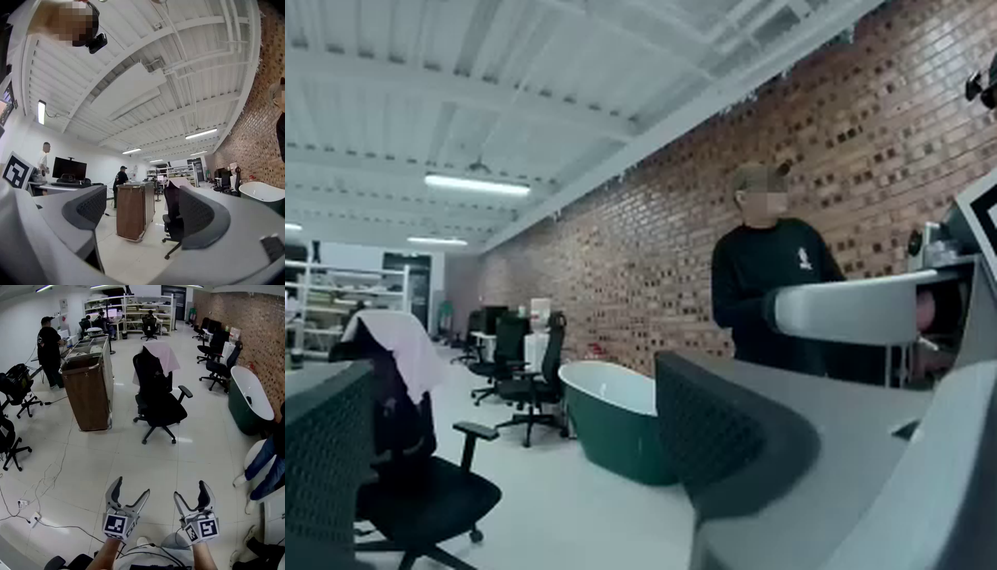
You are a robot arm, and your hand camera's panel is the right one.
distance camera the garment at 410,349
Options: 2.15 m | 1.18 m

1.18 m

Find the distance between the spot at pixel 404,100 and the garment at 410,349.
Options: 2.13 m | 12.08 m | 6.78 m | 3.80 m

2.13 m

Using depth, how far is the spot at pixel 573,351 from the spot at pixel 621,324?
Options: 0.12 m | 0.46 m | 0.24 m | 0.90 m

0.90 m

